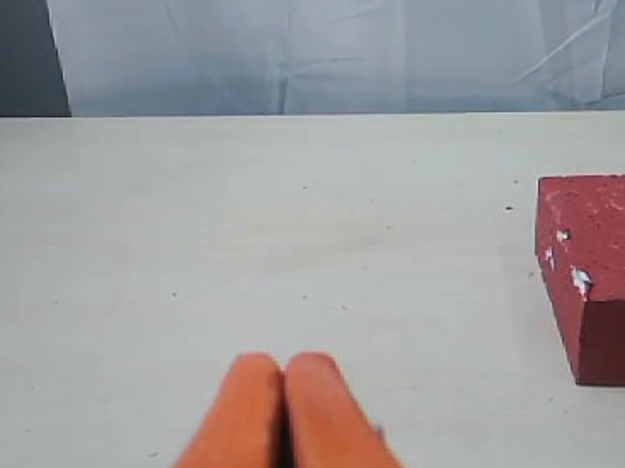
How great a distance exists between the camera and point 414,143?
2.128ft

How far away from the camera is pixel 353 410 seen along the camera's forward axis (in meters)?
0.10

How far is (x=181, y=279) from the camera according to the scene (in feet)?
1.63

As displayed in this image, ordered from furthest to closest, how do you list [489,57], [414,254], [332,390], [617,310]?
[489,57] → [414,254] → [617,310] → [332,390]

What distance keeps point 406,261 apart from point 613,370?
14.0 cm

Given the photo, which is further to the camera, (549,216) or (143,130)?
(143,130)

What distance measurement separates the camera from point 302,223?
21.61 inches

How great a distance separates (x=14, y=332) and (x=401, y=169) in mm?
293

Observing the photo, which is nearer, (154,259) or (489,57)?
(154,259)

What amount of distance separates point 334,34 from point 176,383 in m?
0.38

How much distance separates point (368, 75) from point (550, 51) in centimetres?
14.8

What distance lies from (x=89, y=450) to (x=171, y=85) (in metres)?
0.43

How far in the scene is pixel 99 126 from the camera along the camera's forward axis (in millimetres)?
705

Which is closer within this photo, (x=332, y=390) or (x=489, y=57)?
(x=332, y=390)

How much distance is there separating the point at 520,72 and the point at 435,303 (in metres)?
0.30

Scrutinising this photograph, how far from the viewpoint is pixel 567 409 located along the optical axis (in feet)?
1.29

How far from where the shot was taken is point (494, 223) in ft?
1.77

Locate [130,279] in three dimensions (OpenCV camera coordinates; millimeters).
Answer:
(-109, 28, 500)

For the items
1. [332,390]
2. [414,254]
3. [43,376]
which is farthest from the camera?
[414,254]

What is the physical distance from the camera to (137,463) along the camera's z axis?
0.38 metres

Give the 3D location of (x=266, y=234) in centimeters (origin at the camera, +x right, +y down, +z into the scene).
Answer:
(-3.0, 0.0, 54.0)

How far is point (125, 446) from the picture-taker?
384 mm

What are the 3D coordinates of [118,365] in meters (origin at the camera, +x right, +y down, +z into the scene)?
(-0.101, 0.068, 0.434)
